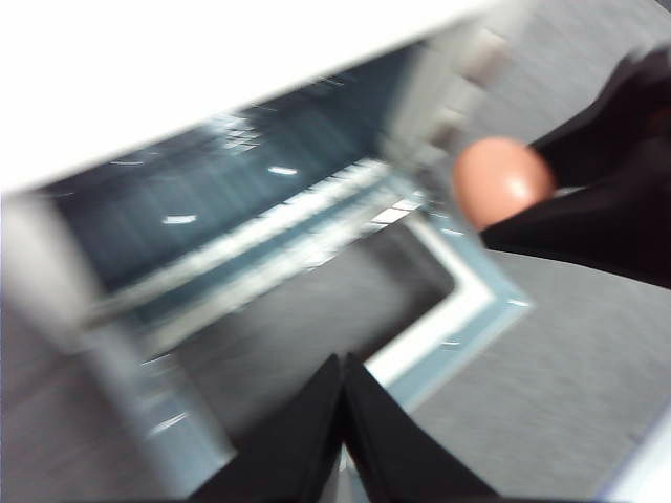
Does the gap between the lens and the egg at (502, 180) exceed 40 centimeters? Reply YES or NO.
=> NO.
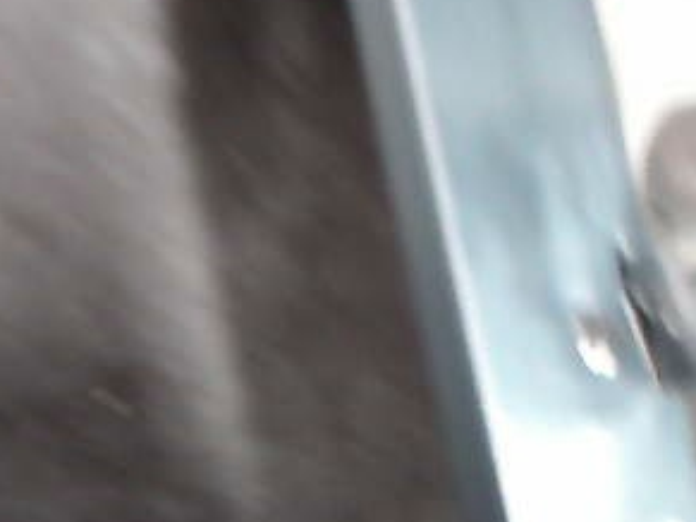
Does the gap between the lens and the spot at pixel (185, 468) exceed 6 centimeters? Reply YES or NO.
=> YES.
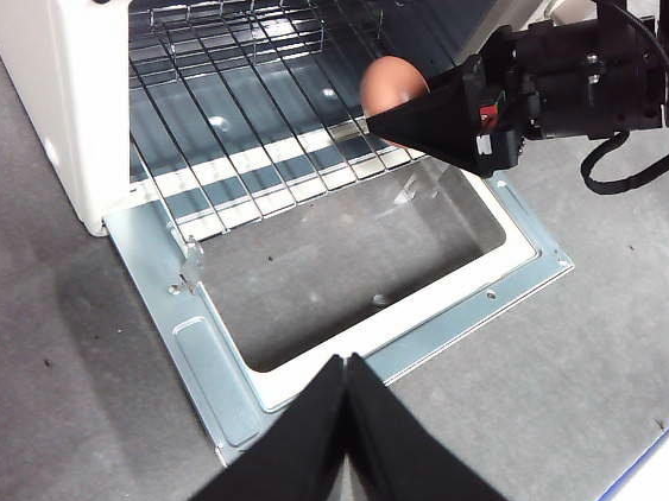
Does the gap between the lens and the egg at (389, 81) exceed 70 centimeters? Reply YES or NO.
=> NO.
